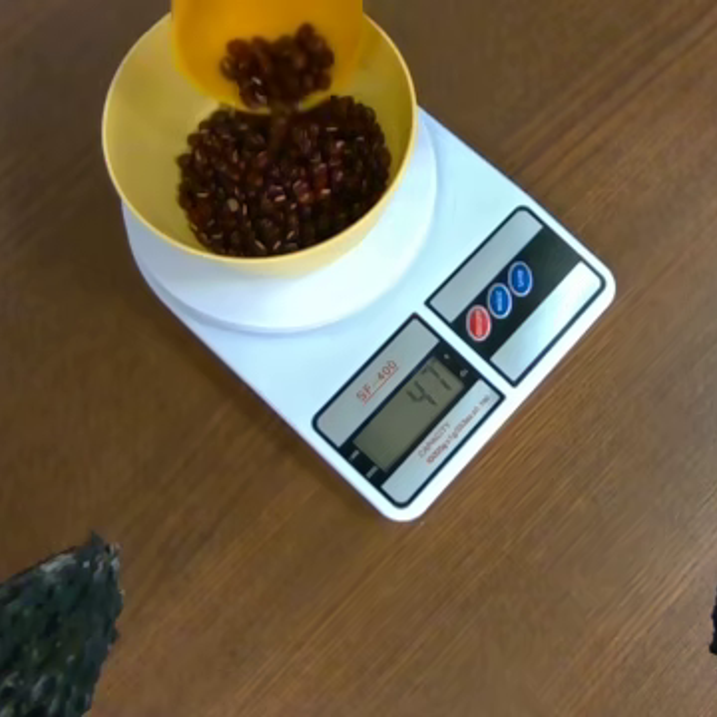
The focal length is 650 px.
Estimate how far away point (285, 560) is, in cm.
28.7
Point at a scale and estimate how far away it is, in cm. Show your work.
Pixel: (397, 347)
Endpoints: (250, 385), (473, 152)
Apparent size = √((473 − 250)² + (385 − 152)²) = 323 px
Actual size ≈ 15.1 cm
Distance from the camera = focal length × actual size ÷ apparent size = 650 × 15.1 ÷ 323 = 30.4 cm
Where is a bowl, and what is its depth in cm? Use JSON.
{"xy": [158, 106], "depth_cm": 26.7}
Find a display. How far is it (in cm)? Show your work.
Pixel: (429, 391)
Endpoints: (368, 457), (447, 370)
Apparent size = √((447 − 368)² + (457 − 370)²) = 118 px
Actual size ≈ 5.2 cm
Distance from the camera = focal length × actual size ÷ apparent size = 650 × 5.2 ÷ 118 = 28.6 cm
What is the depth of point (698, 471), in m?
0.297
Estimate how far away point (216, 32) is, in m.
0.266
